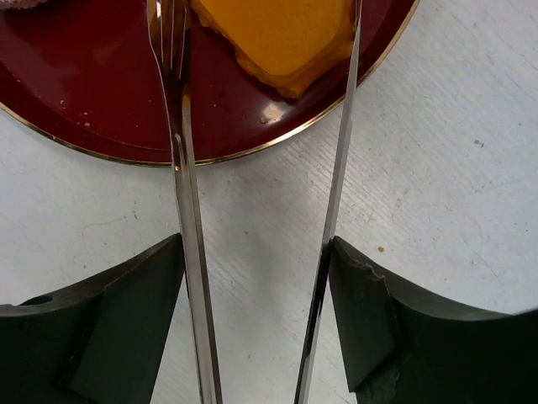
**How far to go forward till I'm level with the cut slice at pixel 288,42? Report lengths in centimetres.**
8.9 cm or so.

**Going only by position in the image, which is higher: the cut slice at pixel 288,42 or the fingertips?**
In the image, the cut slice at pixel 288,42 appears higher than the fingertips.

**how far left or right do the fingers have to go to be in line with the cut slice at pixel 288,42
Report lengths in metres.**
Maybe 0.016 m right.

